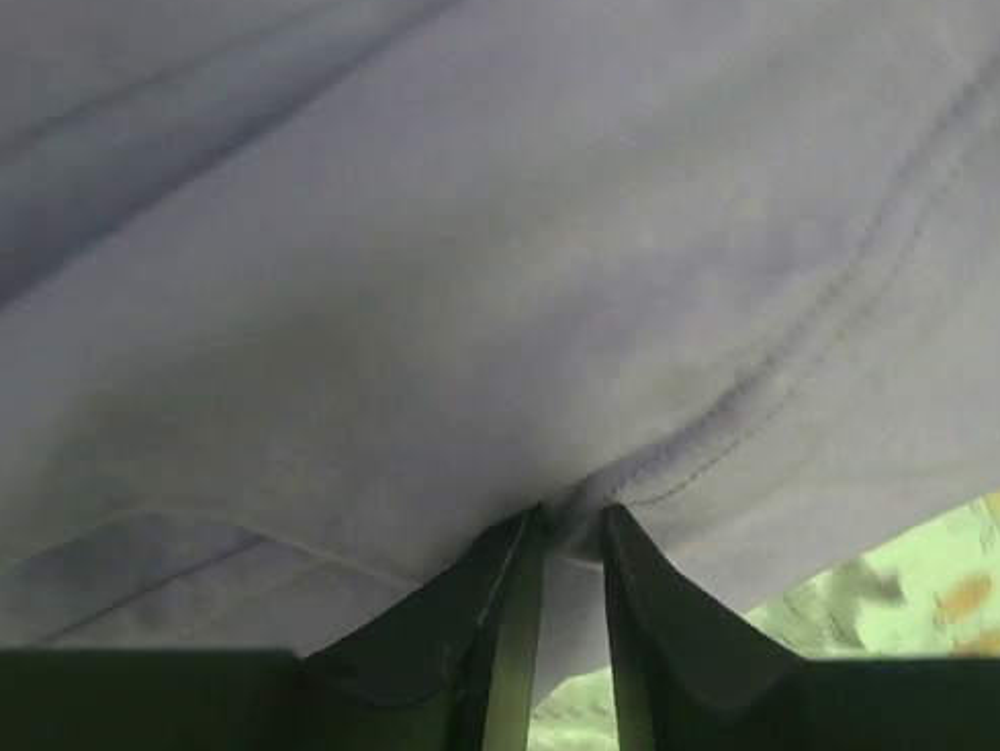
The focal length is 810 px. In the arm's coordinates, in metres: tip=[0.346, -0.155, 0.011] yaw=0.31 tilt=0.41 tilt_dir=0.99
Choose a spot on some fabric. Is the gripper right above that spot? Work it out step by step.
Fabric: pixel (356, 242)
Spot straight below the gripper: (563, 515)
Offset right in the picture ~ -0.029 m
Offset up in the picture ~ 0.058 m
Picture right, in the arm's axes = (cos(yaw), sin(yaw)) = (cos(0.31), sin(0.31)) = (0.952, 0.305)
Picture up, in the arm's axes = (-sin(yaw), cos(yaw)) = (-0.305, 0.952)
Move = offset right * picture right + offset up * picture up = -0.029 * (0.952, 0.305) + 0.058 * (-0.305, 0.952) = (-0.045, 0.046) m
Target = tip + move = (0.346, -0.155) + (-0.045, 0.046) = (0.301, -0.109) m
Length of the move = sqrt((-0.045)**2 + 0.046**2) = 0.064 m
Lined up (within 0.02 m)? 0.064 >= 0.02, so no
